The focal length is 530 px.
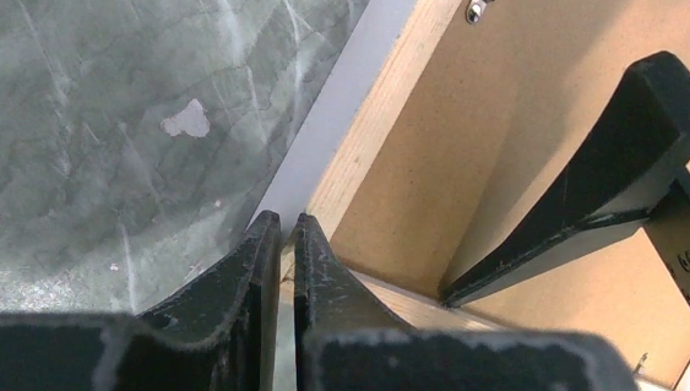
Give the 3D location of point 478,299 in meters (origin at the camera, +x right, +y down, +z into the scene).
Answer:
(0.058, 0.045, 0.238)

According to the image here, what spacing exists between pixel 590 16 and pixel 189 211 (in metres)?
0.169

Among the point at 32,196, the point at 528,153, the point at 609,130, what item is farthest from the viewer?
the point at 528,153

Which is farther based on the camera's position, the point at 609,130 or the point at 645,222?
the point at 645,222

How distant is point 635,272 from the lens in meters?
0.325

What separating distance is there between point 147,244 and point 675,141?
5.37 inches

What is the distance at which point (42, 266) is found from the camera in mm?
132

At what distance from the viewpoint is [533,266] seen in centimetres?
19.0

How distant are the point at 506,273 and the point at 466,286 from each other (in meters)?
0.018

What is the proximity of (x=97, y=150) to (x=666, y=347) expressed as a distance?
0.414m

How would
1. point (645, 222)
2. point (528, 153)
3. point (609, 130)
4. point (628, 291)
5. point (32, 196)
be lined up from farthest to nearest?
1. point (628, 291)
2. point (528, 153)
3. point (645, 222)
4. point (609, 130)
5. point (32, 196)

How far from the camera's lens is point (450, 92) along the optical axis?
0.585 feet

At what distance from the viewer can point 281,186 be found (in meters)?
0.158

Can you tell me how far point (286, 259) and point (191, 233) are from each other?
31mm

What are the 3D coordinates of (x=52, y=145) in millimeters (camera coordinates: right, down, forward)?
(-71, -12, 122)

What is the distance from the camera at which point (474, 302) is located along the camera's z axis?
0.775 ft

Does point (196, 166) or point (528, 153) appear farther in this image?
point (528, 153)

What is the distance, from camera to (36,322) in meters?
0.034

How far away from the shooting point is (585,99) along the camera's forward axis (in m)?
0.227

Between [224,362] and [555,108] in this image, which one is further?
[555,108]

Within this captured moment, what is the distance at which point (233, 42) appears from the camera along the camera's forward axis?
0.140 meters

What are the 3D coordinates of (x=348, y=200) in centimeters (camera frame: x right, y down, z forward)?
(0.1, 0.1, 15.6)

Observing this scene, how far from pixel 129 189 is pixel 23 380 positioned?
0.114m
